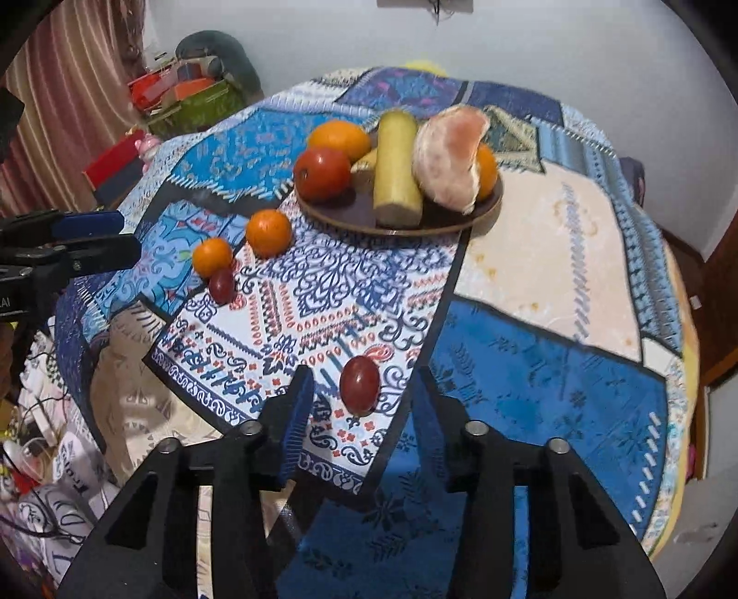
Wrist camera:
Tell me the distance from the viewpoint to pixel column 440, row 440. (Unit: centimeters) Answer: Roughly 7.5 centimeters
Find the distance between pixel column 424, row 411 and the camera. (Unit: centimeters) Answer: Roughly 9.5 centimeters
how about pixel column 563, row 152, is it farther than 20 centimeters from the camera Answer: Yes
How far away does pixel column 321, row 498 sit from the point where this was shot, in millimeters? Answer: Roughly 111 millimeters
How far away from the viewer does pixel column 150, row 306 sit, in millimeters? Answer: Roughly 194 millimeters
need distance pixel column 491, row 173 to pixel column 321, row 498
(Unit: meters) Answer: Roughly 0.243 meters
